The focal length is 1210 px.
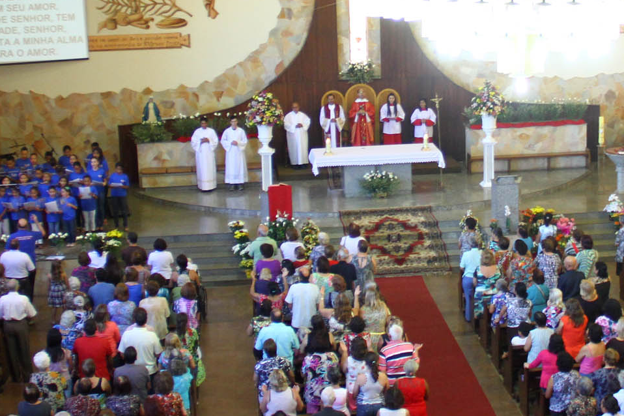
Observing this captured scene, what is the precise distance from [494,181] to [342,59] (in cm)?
500

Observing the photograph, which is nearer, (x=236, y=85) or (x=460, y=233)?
(x=460, y=233)

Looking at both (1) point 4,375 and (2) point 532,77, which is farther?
(2) point 532,77

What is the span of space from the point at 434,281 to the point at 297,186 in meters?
4.61

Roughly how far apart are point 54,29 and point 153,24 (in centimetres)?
270

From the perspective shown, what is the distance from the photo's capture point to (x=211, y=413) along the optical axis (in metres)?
13.2

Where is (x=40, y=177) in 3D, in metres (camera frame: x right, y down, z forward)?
(-4.16, -0.49, 19.16)

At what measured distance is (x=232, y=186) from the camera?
21615 millimetres

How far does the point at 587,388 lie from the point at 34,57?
42.3 ft

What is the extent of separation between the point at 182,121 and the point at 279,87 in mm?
2066

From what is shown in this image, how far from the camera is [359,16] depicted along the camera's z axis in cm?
2096

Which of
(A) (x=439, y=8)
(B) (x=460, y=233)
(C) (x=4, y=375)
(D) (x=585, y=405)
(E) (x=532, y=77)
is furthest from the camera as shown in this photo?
(E) (x=532, y=77)

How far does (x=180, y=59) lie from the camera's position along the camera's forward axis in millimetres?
22863

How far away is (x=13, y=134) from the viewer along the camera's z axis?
2280cm

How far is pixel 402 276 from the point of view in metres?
18.0

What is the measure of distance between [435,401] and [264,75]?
36.8 feet

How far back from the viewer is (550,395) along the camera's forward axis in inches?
428

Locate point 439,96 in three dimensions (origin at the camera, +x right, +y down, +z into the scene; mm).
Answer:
(2455, -2132, 23109)

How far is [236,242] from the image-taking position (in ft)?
61.0

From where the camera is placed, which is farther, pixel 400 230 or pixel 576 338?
pixel 400 230

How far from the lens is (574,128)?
21966 millimetres

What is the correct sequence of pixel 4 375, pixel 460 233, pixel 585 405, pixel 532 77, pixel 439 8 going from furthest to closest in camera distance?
pixel 532 77, pixel 460 233, pixel 4 375, pixel 585 405, pixel 439 8

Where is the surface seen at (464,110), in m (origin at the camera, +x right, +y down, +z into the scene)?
(2.80, -1.79, 22.07)
